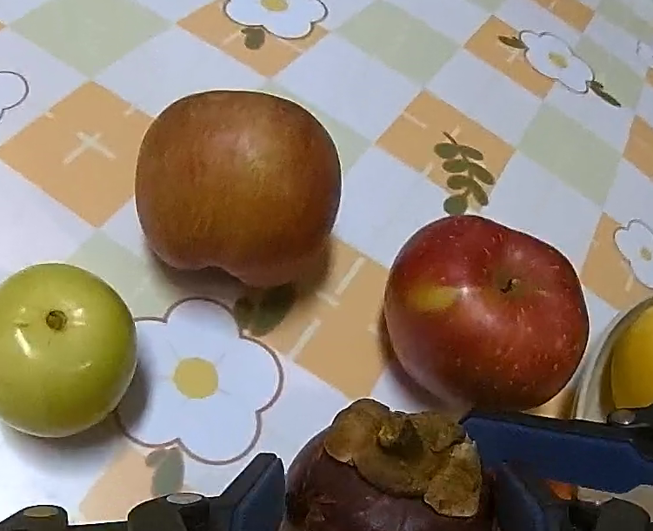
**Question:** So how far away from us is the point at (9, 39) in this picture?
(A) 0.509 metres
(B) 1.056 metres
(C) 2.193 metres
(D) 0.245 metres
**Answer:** D

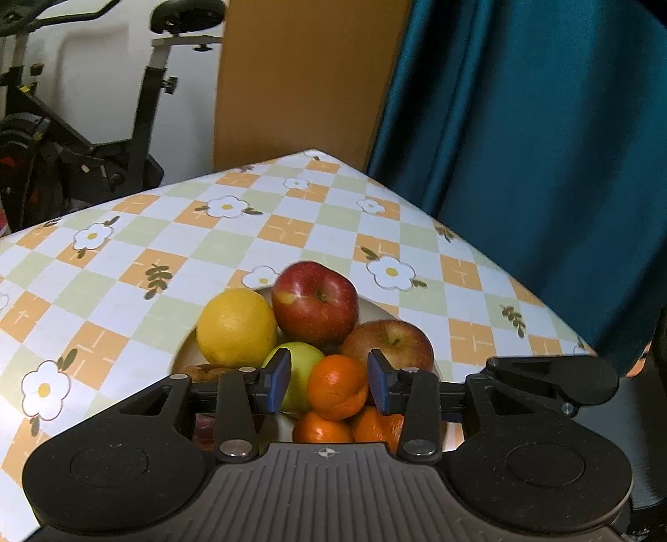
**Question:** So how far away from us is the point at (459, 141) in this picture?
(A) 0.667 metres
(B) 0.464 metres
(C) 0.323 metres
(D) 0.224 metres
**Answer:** B

